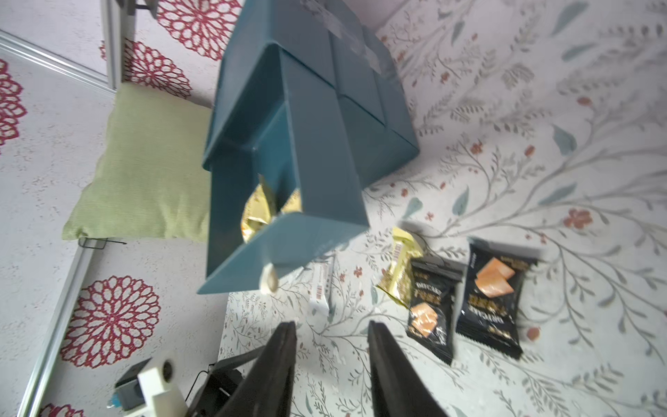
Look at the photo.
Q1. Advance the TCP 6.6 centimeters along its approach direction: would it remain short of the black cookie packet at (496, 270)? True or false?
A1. True.

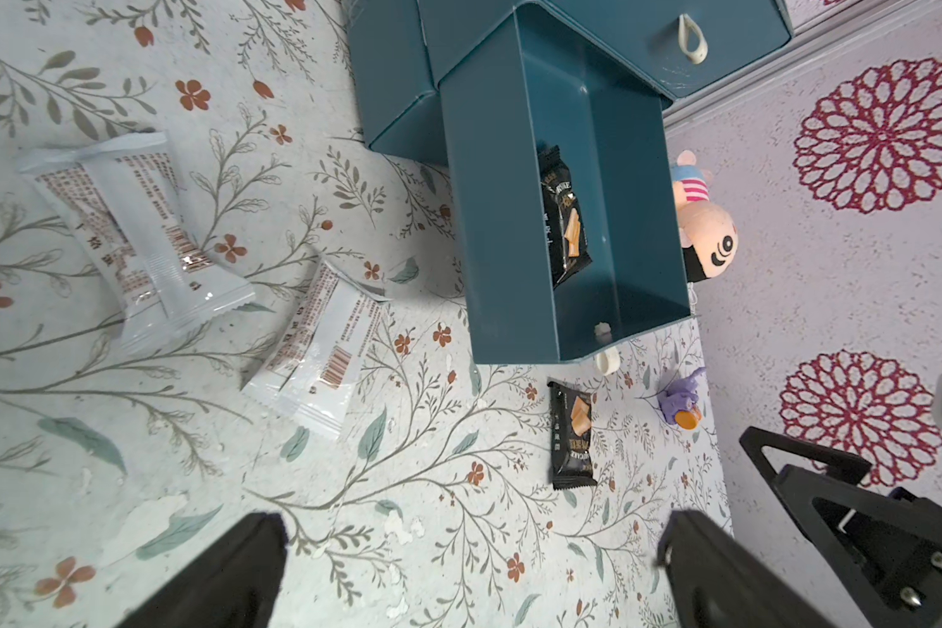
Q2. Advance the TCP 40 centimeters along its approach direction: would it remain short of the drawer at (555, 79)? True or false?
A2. False.

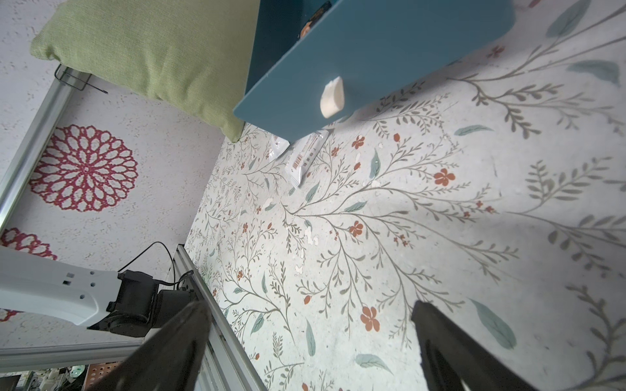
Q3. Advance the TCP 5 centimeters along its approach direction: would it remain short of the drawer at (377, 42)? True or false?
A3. True.

